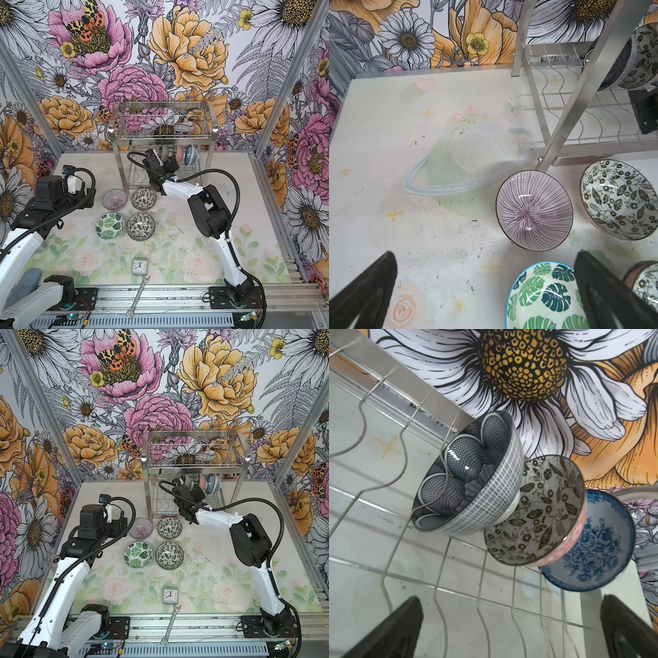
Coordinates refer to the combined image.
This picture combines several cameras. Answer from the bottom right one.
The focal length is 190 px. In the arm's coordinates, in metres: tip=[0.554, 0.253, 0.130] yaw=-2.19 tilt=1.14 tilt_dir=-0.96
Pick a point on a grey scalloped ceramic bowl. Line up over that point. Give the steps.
Grey scalloped ceramic bowl: pixel (469, 482)
Going straight down, the gripper lands at: (433, 616)
Gap right in the picture: about 0.001 m
Gap up in the picture: about 0.119 m
Picture right, in the arm's axes = (cos(yaw), sin(yaw)) = (cos(-2.19), sin(-2.19)) = (-0.580, -0.814)
Picture up, in the arm's axes = (-sin(yaw), cos(yaw)) = (0.814, -0.580)
Move = gap right * picture right + gap up * picture up = 0.001 * (-0.580, -0.814) + 0.119 * (0.814, -0.580) = (0.096, -0.070) m
New position = tip + move = (0.554, 0.253) + (0.096, -0.070) = (0.650, 0.183) m
Length of the move = sqrt(0.096^2 + (-0.070)^2) = 0.119 m
Lined up before the move (within 0.02 m)? 0.119 >= 0.02, so no
